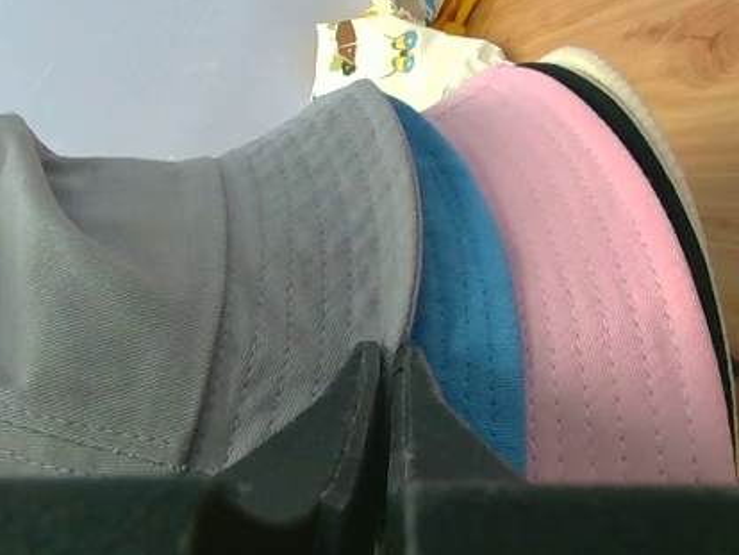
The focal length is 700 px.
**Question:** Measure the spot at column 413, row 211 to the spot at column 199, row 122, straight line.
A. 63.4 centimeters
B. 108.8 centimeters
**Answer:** A

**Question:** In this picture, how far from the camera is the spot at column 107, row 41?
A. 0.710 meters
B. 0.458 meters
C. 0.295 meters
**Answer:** A

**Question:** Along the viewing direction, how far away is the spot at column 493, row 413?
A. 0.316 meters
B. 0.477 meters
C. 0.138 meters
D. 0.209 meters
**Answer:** C

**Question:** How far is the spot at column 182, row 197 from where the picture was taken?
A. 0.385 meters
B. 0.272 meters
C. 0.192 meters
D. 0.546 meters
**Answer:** C

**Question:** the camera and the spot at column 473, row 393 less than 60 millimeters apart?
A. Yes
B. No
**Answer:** B

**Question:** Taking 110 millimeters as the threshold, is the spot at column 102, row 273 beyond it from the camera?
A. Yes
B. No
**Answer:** A

